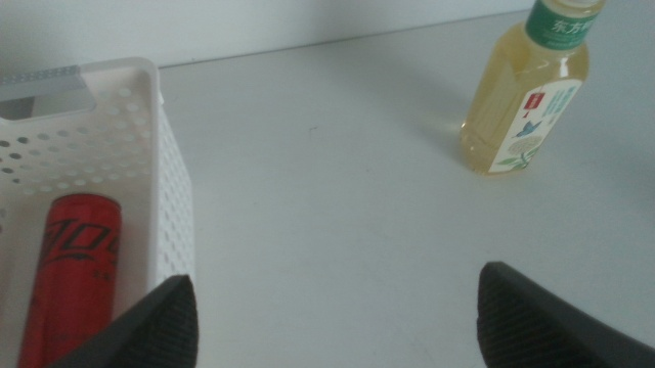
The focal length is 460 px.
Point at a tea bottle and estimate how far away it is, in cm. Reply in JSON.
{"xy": [527, 92], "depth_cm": 33.5}
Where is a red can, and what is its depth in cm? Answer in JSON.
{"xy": [67, 267], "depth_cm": 31.7}
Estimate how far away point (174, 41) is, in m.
0.492
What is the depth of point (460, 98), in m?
0.490
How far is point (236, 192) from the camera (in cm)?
43.1
